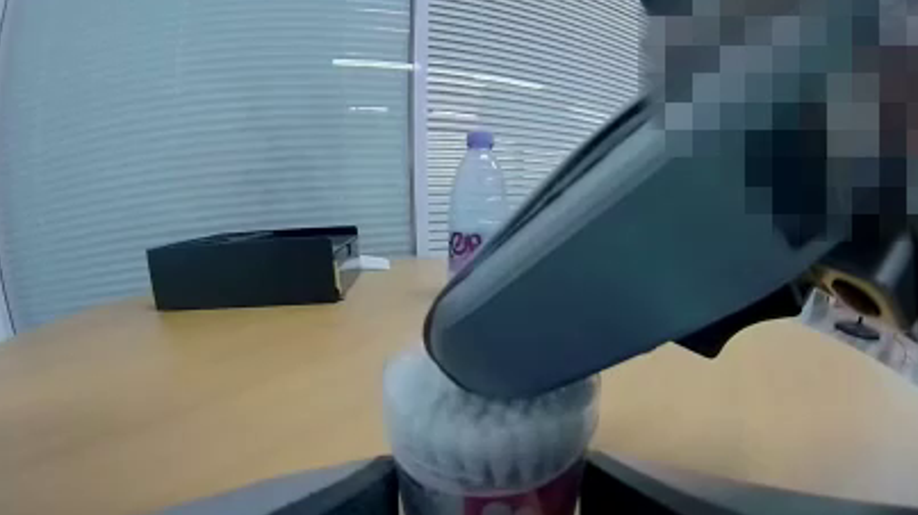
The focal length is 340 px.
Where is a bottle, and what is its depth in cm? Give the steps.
Location: (479, 192)
Opposite edges: (449, 201), (506, 201)
Apparent size = 506 - 449 = 57 px
Real size ≈ 6.3 cm
Distance from the camera = focal length * real size / apparent size = 340 * 6.3 / 57 = 37.6 cm
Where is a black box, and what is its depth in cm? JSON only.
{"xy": [235, 270], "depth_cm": 36.1}
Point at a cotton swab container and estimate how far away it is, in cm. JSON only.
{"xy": [488, 472], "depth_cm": 6.4}
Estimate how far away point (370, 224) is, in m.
0.777
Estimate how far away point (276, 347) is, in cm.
27.2
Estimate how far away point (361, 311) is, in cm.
37.6
